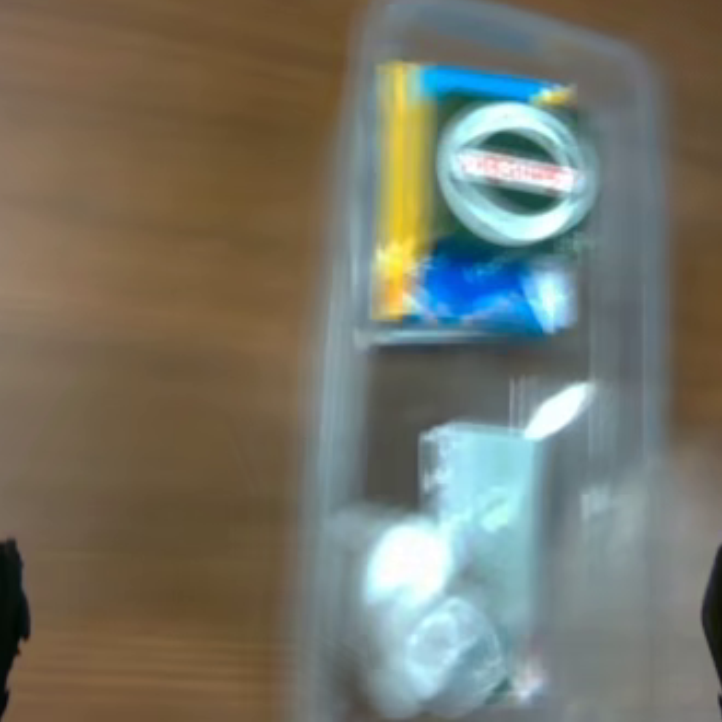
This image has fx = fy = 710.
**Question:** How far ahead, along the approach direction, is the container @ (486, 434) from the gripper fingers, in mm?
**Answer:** 228 millimetres

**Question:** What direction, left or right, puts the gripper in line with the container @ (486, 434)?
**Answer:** Right

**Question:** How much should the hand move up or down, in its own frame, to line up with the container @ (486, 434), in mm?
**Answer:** 132 millimetres down

